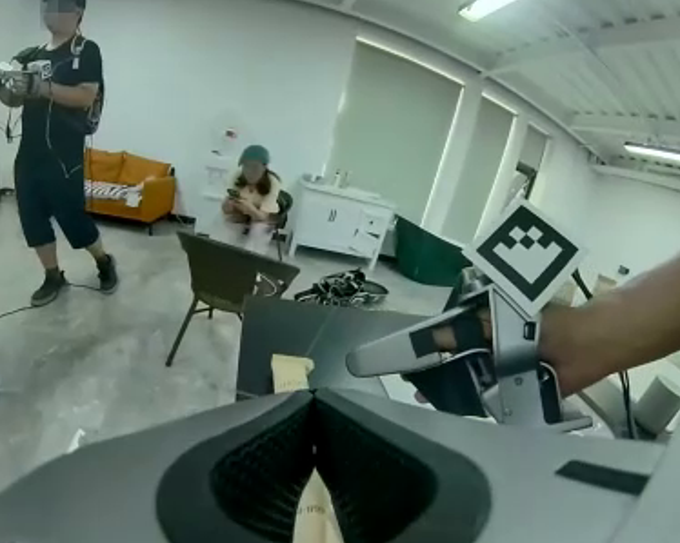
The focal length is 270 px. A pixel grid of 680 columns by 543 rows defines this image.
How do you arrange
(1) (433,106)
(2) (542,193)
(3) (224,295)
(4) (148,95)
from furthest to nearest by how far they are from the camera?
(2) (542,193) → (1) (433,106) → (4) (148,95) → (3) (224,295)

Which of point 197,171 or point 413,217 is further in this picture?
point 413,217

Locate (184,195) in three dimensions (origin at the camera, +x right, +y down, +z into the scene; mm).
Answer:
(-1707, -845, 2670)

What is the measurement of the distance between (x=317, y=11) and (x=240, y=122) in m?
1.52

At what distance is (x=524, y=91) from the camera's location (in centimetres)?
289.4

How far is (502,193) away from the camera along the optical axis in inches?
146.38

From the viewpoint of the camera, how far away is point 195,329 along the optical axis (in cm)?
137.2

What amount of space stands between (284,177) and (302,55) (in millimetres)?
1366

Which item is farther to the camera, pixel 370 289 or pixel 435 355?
pixel 370 289

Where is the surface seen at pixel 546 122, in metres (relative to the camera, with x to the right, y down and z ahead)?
(3.227, -2.211, 3.433)

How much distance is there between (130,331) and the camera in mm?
1160

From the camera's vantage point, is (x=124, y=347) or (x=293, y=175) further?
(x=293, y=175)

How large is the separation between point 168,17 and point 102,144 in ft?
5.12

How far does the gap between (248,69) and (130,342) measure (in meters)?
2.77

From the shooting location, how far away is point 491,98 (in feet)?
10.34

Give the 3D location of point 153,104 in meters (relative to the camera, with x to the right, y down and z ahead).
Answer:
(-1.911, -1.758, 2.183)

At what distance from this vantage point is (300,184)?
281.5 centimetres

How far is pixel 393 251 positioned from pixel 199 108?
281.0 cm

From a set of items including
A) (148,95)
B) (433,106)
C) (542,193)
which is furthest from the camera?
(542,193)

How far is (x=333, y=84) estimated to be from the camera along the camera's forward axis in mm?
2655

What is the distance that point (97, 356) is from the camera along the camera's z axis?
3.090 ft

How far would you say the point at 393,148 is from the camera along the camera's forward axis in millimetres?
3179

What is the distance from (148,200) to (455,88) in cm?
383.1
